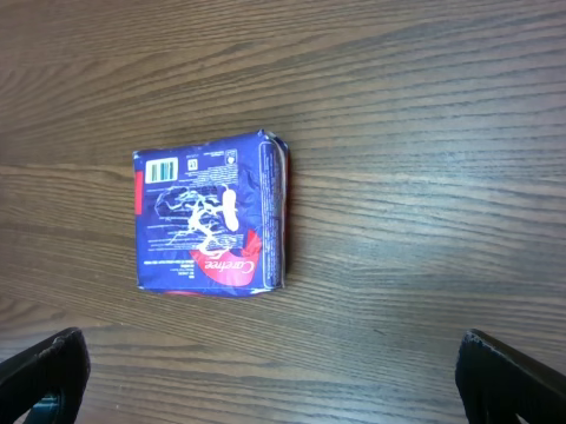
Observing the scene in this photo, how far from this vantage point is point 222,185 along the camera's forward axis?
0.29m

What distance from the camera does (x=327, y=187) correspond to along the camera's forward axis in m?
0.32

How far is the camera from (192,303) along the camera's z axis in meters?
0.36

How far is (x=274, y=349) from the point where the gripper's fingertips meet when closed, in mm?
247

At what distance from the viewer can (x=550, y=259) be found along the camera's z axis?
263mm

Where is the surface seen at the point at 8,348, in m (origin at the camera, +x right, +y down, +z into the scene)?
(-0.329, 0.164, 0.444)

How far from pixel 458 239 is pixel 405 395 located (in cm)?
12.3

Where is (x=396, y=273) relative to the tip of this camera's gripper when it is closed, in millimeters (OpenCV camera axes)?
(91, 13, 202)

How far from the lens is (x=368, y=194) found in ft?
1.01

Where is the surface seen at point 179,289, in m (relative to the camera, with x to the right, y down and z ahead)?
(-0.082, 0.061, 0.300)

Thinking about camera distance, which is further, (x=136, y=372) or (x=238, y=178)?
(x=136, y=372)

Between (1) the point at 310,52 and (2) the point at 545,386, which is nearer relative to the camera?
(2) the point at 545,386

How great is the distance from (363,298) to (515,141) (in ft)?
0.52

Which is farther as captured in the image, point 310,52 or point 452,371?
point 310,52

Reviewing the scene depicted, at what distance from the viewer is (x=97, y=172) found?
0.41 metres

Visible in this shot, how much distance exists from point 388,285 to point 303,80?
0.19 m

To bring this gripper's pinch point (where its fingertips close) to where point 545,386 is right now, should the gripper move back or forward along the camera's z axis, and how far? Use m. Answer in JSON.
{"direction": "back", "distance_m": 0.029}

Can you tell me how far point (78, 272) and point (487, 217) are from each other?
0.40m

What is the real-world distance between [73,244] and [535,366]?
0.45 meters

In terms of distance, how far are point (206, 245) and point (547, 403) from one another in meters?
0.25

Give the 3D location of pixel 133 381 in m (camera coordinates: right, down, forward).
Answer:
(-0.150, 0.170, 0.377)

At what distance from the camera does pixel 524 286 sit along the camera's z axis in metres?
0.27

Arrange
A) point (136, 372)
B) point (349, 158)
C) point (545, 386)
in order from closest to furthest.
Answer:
point (545, 386) → point (349, 158) → point (136, 372)

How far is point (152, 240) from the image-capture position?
0.31m

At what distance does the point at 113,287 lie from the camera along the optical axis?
393 mm

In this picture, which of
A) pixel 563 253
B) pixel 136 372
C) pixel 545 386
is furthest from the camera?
pixel 136 372

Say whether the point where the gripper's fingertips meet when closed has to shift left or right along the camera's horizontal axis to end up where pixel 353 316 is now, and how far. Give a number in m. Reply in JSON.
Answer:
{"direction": "right", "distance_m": 0.059}
